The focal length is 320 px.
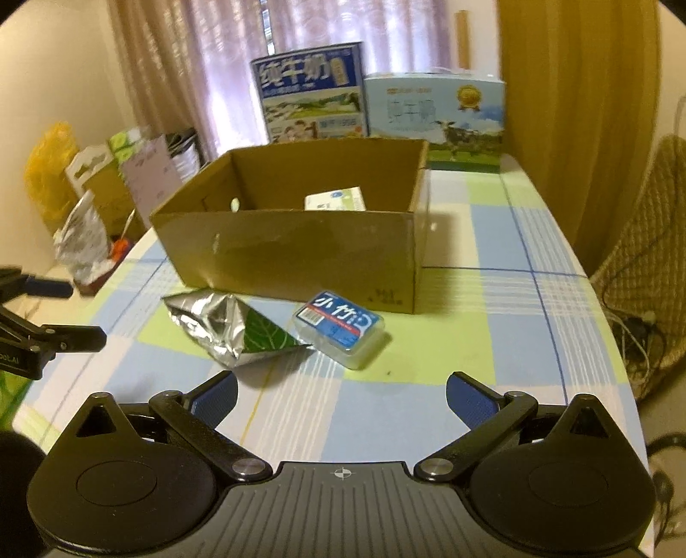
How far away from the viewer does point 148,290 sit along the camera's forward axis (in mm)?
464

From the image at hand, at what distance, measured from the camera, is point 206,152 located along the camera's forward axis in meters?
1.570

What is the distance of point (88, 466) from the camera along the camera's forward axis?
0.145 feet

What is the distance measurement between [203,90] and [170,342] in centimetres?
160.2

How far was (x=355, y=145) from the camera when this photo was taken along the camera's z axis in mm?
440

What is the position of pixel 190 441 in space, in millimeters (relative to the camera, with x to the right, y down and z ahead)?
(-35, 33, 63)

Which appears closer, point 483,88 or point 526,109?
point 483,88

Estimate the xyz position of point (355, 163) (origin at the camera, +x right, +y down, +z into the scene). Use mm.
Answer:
(20, -206, 462)

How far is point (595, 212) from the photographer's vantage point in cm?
71.5

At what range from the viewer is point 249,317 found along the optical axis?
32.5 cm

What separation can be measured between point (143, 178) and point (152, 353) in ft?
3.714

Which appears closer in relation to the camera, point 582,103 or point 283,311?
point 283,311

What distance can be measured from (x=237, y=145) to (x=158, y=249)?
51.82 inches

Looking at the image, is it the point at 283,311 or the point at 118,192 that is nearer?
the point at 283,311

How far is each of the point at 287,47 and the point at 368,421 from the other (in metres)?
1.633

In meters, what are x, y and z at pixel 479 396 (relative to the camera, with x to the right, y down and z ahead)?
(0.046, 0.033, 0.097)

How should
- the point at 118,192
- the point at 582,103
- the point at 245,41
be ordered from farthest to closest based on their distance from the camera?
1. the point at 245,41
2. the point at 118,192
3. the point at 582,103

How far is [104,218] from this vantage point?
1.096 metres

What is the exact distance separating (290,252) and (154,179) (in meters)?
1.271

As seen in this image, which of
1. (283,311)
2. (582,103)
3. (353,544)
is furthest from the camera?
(582,103)

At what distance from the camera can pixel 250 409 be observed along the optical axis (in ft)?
0.966

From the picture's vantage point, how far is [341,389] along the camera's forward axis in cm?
30.1

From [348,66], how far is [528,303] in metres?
0.524
